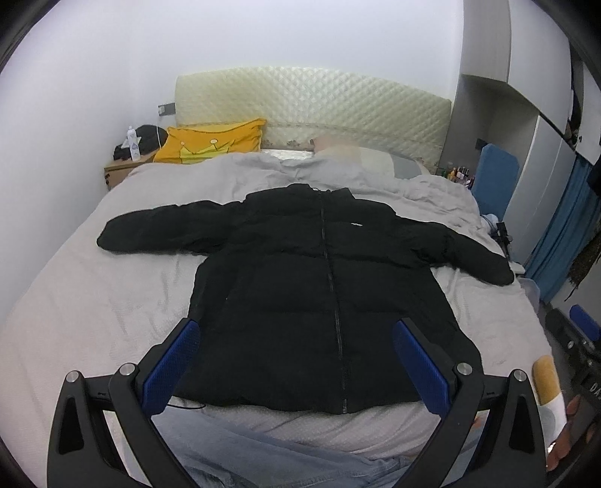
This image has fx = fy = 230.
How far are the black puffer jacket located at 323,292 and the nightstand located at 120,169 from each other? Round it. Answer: 146 centimetres
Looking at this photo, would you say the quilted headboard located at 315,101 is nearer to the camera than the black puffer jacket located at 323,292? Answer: No
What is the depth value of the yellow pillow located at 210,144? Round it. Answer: 111 centimetres
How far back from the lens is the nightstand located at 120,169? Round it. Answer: 108 centimetres
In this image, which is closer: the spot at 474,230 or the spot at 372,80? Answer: The spot at 474,230
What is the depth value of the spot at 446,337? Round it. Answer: 36 centimetres
